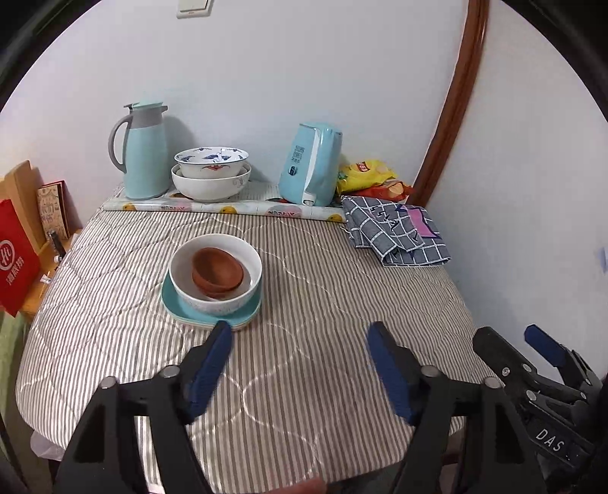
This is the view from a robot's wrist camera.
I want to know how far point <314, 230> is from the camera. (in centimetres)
around 51.6 cm
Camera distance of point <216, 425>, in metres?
around 0.208 m
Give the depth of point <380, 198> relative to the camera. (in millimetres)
around 546 mm
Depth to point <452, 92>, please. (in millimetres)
around 476 mm
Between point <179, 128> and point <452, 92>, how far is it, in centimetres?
around 83.8 cm
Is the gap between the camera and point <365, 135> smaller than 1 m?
yes
